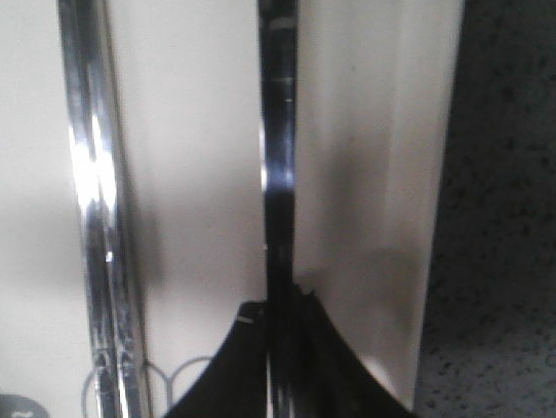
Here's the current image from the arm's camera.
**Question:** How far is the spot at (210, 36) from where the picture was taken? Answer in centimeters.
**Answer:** About 10.7 centimeters.

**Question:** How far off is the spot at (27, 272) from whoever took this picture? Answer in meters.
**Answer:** Depth: 0.127 meters.

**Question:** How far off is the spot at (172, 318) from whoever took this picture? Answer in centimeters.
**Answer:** Roughly 13.2 centimeters.

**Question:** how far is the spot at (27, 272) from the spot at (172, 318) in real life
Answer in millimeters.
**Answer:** About 38 millimeters.

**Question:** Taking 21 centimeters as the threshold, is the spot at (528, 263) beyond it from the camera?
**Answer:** no

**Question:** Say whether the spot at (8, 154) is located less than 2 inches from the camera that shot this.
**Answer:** no

